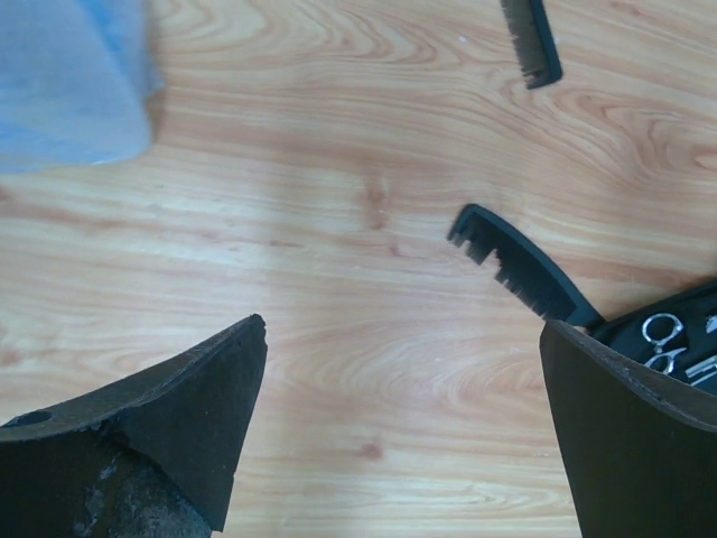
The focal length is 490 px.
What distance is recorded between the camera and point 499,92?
30.8 cm

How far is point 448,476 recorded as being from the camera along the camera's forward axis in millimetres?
347

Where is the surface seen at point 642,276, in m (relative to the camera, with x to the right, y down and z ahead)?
(0.213, 0.005, 0.342)

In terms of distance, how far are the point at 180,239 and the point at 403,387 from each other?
172 mm

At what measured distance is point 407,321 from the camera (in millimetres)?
325

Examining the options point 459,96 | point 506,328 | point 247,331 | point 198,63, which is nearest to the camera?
point 247,331

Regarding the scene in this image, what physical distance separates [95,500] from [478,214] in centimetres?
28.3

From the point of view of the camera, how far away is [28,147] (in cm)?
22.9

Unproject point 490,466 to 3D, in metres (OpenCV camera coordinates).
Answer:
(0.098, 0.147, 0.350)

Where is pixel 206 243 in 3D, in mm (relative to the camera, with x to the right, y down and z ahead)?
(-90, -15, 301)

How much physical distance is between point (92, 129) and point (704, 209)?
15.67 inches

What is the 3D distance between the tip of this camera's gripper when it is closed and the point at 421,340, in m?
0.185

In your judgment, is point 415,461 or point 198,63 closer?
point 198,63

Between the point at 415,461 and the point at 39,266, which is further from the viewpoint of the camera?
the point at 415,461

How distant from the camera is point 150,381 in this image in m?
0.097

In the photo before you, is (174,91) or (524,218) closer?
(174,91)

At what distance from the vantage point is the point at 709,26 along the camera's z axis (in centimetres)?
31.8

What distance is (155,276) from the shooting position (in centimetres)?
30.1

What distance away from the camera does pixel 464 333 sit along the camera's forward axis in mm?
331

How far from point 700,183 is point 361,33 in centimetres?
26.9

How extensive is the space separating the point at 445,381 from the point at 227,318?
5.96 inches

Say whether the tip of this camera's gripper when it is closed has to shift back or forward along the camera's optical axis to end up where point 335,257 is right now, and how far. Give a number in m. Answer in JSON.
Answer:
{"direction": "forward", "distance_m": 0.164}

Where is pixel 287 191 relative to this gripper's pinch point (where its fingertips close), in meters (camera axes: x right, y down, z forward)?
(-0.056, -0.066, 0.154)

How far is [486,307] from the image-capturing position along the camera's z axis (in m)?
0.330

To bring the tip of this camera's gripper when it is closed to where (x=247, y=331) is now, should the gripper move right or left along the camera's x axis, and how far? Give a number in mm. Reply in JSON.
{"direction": "left", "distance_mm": 44}

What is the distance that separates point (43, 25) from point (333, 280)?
187mm

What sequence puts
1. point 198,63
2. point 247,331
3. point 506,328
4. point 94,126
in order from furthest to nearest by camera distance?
point 506,328 > point 198,63 > point 94,126 > point 247,331
